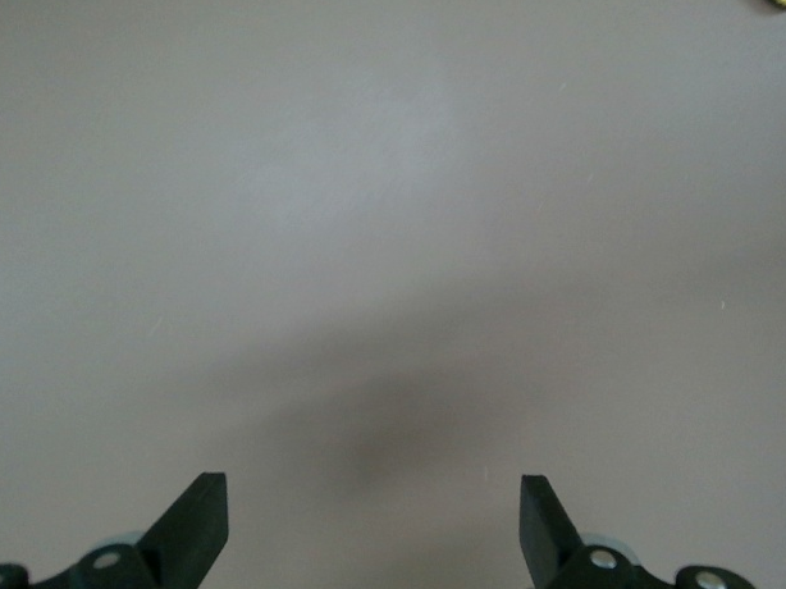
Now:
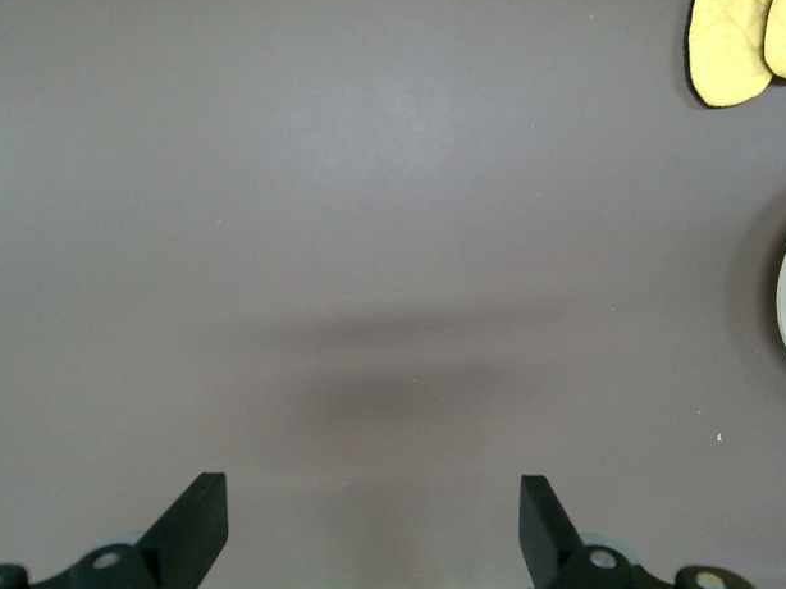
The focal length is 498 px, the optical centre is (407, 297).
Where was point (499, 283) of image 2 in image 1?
[570, 309]
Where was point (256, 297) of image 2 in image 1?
[236, 415]
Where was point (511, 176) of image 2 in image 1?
[551, 159]
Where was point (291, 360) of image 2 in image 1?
[306, 491]
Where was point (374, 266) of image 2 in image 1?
[394, 330]
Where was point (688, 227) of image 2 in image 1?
out of view
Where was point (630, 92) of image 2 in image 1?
[680, 12]
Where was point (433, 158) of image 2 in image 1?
[440, 159]
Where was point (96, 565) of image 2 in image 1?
on the gripper
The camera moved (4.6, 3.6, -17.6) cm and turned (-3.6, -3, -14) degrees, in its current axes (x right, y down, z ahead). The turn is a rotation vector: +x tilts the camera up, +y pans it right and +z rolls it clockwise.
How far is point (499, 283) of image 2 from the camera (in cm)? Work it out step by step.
Match in image 1: (570, 309)
Lens distortion: small
Without the rotation = (570, 309) rotated by (3.6, 3, 14) degrees = (595, 321)
Disparity in x = 595 - 499 = 96 px
Pixels from centre = 595 - 407 = 188 px
Depth = (focal length × move right - pixels from centre × move ahead) / disparity = (498 × 4.6 - 188 × (-17.6)) / 96 = (2290.8 - (-3308.8)) / 96 = 5599.6 / 96 = 58.3 cm
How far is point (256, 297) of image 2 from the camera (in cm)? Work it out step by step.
Match in image 1: (236, 415)
Lens distortion: small
Without the rotation = (236, 415) rotated by (3.6, 3, 14) degrees = (247, 341)
Disparity in y = 341 - 297 = 44 px
Pixels from centre = 341 - 297 = 44 px
Depth = (focal length × move down - pixels from centre × move ahead) / disparity = (498 × 3.6 - 44 × (-17.6)) / 44 = (1792.8 - (-774.4)) / 44 = 2567.2 / 44 = 58.3 cm
